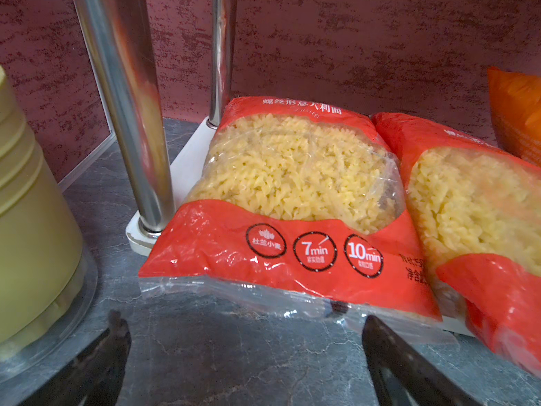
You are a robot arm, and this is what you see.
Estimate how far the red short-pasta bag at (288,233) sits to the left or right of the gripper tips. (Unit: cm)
right by 2.5

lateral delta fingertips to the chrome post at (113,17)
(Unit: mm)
left by 49

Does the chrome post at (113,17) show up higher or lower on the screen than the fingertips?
higher

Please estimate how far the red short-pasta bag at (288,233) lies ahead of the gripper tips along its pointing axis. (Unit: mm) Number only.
44

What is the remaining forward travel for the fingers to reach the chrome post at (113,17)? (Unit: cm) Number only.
4.8

